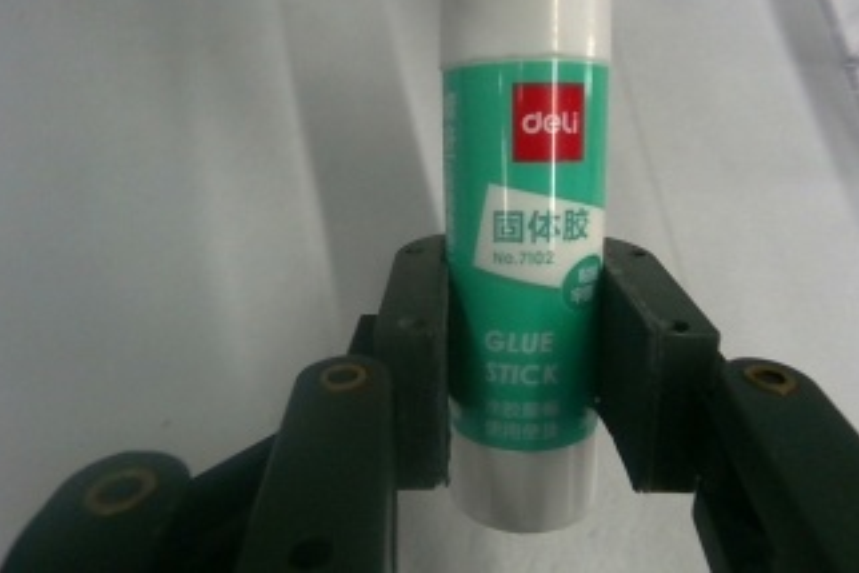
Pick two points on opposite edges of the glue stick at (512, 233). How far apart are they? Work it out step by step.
True size ≈ 2.0 cm
Endpoints: (449, 233), (601, 233)
Apparent size = 601 - 449 = 152 px
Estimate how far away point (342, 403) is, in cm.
6.0
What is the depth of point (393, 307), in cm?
7.1
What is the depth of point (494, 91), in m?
0.071
